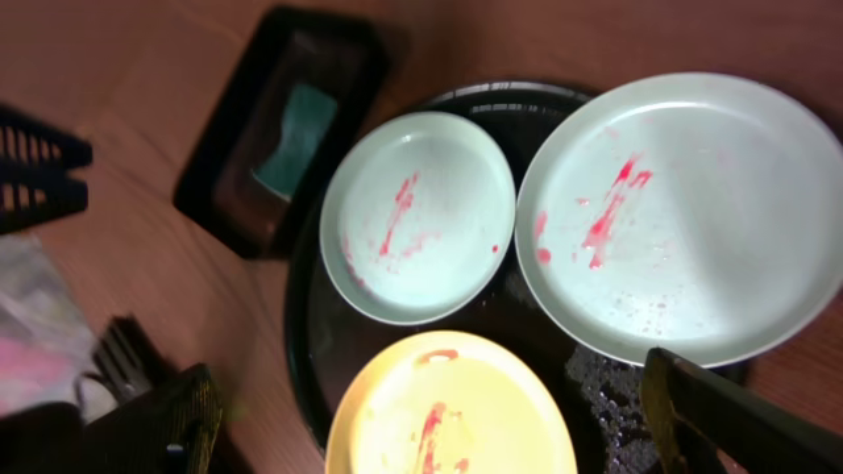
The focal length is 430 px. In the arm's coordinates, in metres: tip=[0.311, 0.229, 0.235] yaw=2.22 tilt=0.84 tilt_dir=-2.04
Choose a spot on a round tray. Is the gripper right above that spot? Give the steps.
Round tray: at (335, 337)
Going straight down, the gripper lands at: (569, 376)
Gap right in the picture ≈ -0.203 m
Gap up in the picture ≈ 0.032 m
Picture right, in the arm's axes = (cos(yaw), sin(yaw)) = (cos(2.22), sin(2.22)) = (-0.605, 0.797)
Picture up, in the arm's axes = (-sin(yaw), cos(yaw)) = (-0.797, -0.605)
Move = gap right * picture right + gap up * picture up = -0.203 * (-0.605, 0.797) + 0.032 * (-0.797, -0.605) = (0.097, -0.181) m
Target = tip + move = (0.311, 0.229) + (0.097, -0.181) = (0.408, 0.048) m
Distance to move = sqrt(0.097^2 + (-0.181)^2) = 0.205 m
Lined up (within 0.02 m)? 0.205 >= 0.02, so no
